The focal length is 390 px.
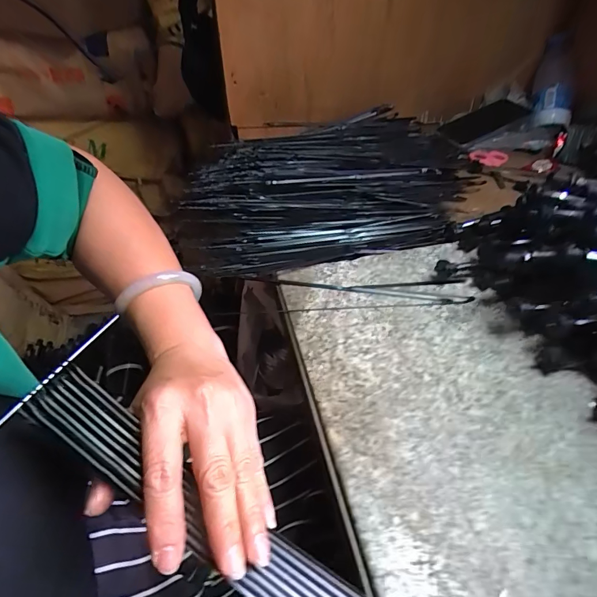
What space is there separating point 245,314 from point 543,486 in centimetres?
69.7

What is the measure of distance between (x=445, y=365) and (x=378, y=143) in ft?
1.193

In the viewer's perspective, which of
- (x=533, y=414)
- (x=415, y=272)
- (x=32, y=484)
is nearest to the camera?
(x=32, y=484)

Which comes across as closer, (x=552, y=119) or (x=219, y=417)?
(x=219, y=417)

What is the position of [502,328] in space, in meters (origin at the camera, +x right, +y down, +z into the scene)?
(0.197, 0.029, 0.377)

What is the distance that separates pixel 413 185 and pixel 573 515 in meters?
0.403

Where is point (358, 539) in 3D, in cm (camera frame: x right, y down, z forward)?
(3.9, 15.7, 25.5)

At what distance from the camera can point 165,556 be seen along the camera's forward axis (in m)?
0.188

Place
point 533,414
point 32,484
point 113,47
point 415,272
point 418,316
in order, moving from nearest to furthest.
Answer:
point 32,484
point 533,414
point 418,316
point 415,272
point 113,47

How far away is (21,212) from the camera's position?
27.8 cm

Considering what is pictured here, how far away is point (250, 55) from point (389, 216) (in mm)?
466

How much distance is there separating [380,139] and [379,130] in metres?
0.028

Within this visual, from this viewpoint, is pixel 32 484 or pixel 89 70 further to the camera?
pixel 89 70

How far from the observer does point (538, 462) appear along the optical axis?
28.9 cm

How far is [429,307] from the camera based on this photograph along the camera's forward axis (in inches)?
15.62

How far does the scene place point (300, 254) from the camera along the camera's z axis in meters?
0.450

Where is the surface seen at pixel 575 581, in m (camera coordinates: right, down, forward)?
(0.170, 0.174, 0.239)

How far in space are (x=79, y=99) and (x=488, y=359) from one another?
1.081 m

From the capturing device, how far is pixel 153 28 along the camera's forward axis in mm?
1020

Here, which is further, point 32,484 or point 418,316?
point 418,316

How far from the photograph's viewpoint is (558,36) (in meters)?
0.681

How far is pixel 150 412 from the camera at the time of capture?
0.211 metres

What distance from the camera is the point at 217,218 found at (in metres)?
0.477
